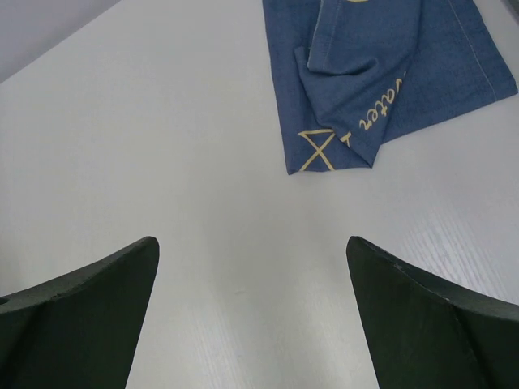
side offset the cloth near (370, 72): right by 12 centimetres
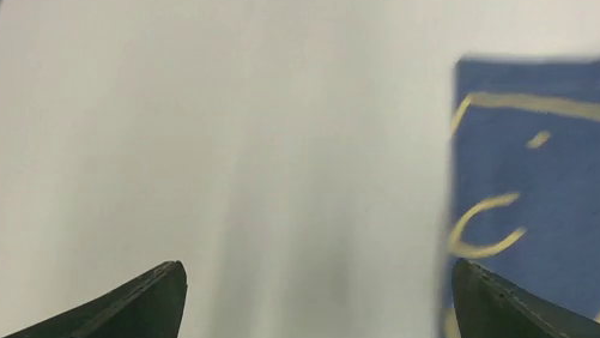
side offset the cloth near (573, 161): right by 14 centimetres
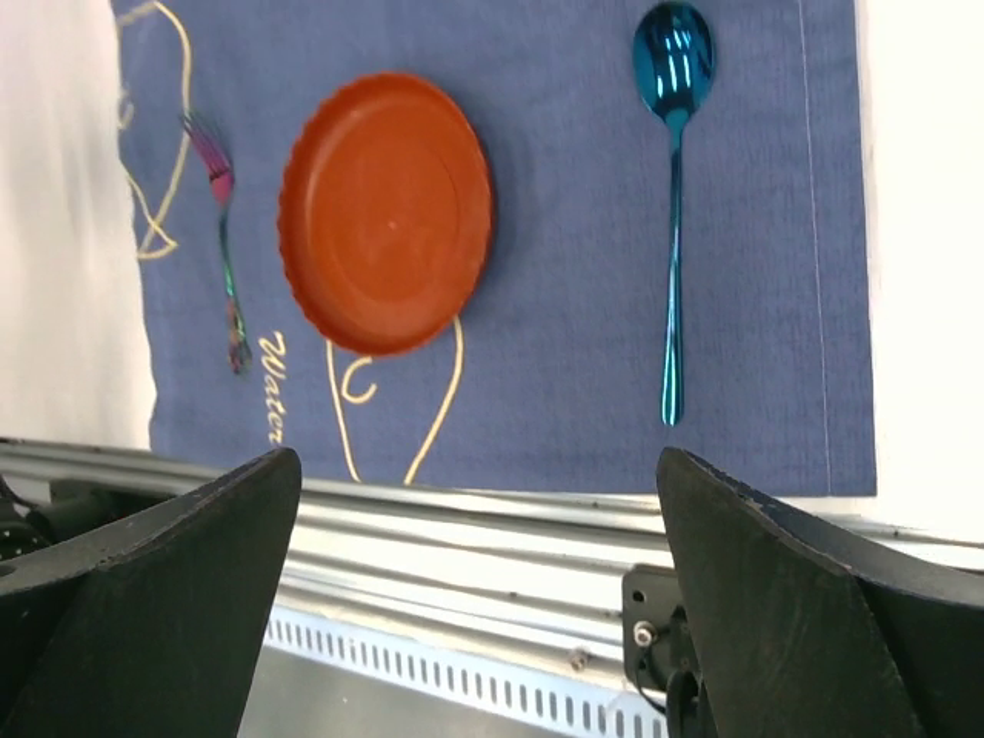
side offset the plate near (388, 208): left by 6 centimetres
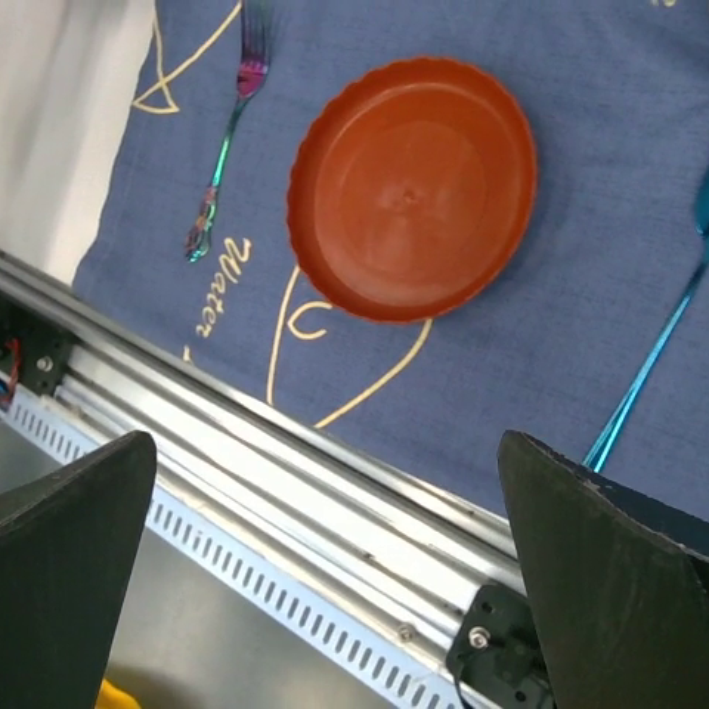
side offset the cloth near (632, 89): right by 18 centimetres
